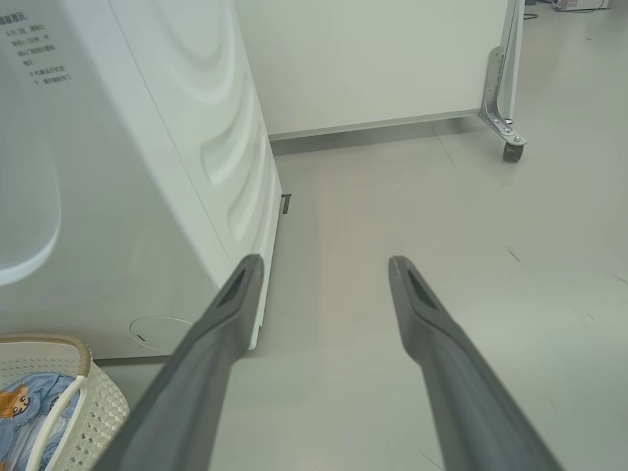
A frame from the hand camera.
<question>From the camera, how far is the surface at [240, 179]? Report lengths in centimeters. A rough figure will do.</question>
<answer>51 cm.</answer>
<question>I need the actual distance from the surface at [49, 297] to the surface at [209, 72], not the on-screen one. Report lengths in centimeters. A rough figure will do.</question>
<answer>36 cm.</answer>
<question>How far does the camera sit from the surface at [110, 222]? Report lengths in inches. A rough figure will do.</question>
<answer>13 in.</answer>
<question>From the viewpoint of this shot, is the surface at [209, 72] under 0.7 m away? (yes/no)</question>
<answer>Yes.</answer>
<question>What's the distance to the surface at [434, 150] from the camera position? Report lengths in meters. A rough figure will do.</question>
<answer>0.92 m.</answer>
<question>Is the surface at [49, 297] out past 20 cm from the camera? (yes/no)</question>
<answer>Yes.</answer>
